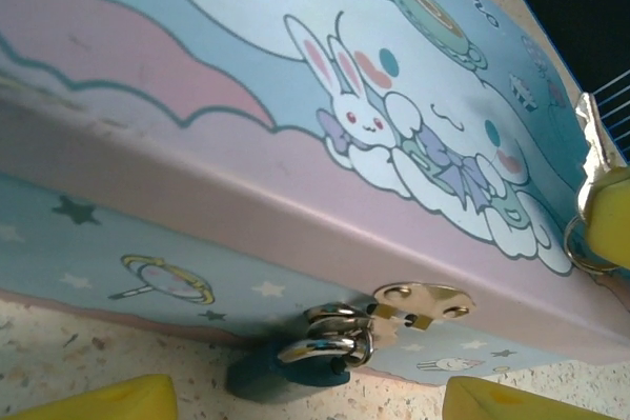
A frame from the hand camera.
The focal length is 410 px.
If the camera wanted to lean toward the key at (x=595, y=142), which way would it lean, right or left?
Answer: right
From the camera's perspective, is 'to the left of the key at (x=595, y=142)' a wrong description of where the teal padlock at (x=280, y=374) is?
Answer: no
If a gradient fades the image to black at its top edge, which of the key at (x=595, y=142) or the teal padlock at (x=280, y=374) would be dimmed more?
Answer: the key
